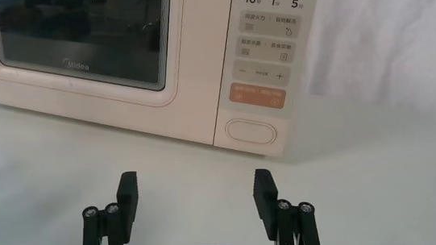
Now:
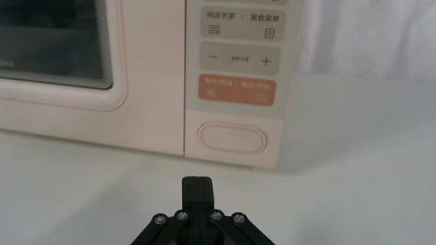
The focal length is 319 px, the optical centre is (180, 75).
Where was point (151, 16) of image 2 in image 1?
[202, 39]
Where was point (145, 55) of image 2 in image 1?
[193, 66]
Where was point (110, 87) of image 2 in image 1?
[162, 89]
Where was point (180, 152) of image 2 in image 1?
[210, 142]
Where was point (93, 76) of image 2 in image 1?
[150, 80]
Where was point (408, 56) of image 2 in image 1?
[389, 85]
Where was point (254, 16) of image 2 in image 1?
[273, 44]
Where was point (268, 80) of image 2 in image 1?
[280, 90]
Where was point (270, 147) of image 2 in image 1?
[278, 140]
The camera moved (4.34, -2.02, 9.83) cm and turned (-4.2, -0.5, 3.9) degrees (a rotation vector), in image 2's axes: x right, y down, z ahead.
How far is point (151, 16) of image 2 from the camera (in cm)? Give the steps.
In image 1: (202, 39)
Lens distortion: small
With the camera's turn undone = (202, 39) rotated by (4.2, 0.5, -3.9) degrees = (202, 14)
Shift in x = 202 - 151 = 51 px
Pixels from centre = 202 - 180 = 22 px
Depth = (focal length * move right - pixels from centre * move ahead) / shift = (319 * 4.34 - 22 * 9.83) / 51 = (1384.46 - 216.26) / 51 = 1168.2 / 51 = 22.9 cm
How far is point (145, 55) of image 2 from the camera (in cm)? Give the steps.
In image 1: (193, 66)
Lens distortion: small
With the camera's turn undone = (193, 66) rotated by (4.2, 0.5, -3.9) degrees = (194, 42)
Shift in x = 194 - 145 = 49 px
Pixels from centre = 194 - 180 = 14 px
Depth = (focal length * move right - pixels from centre * move ahead) / shift = (319 * 4.34 - 14 * 9.83) / 49 = (1384.46 - 137.62) / 49 = 1246.84 / 49 = 25.4 cm
